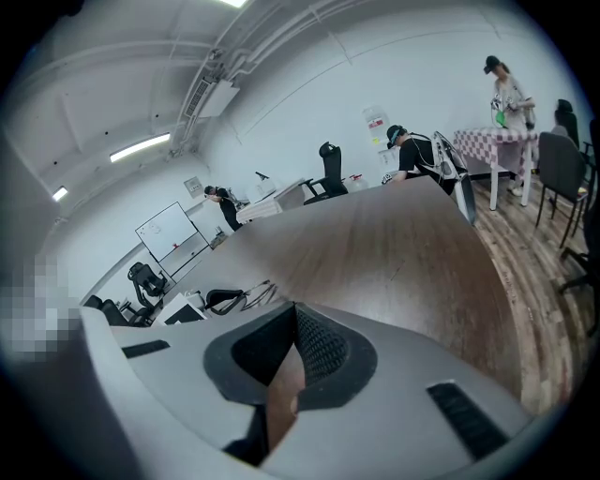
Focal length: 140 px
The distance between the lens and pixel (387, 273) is 8.2 inches.
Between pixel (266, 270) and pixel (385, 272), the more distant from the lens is pixel (266, 270).
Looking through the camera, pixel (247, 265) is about 18.8 inches away.
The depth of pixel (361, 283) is 8.6 inches.
